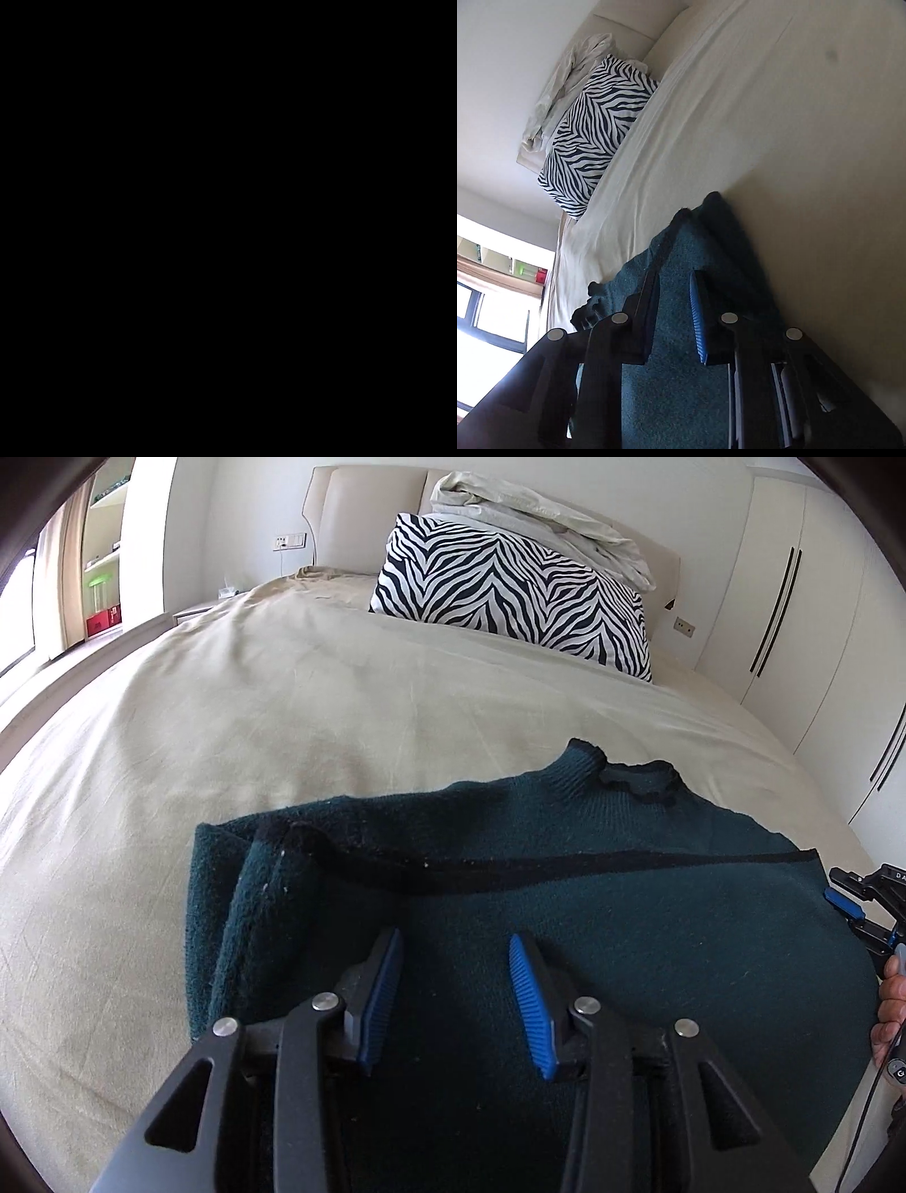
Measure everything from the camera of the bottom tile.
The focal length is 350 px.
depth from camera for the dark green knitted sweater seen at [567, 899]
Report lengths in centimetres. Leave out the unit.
13.5

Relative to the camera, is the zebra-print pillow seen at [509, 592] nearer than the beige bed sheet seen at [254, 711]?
nope

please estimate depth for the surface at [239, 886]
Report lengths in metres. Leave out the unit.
0.097

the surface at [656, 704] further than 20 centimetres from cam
yep

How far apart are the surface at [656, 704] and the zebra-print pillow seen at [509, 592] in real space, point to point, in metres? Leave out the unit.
0.337

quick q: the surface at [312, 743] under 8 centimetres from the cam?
nope

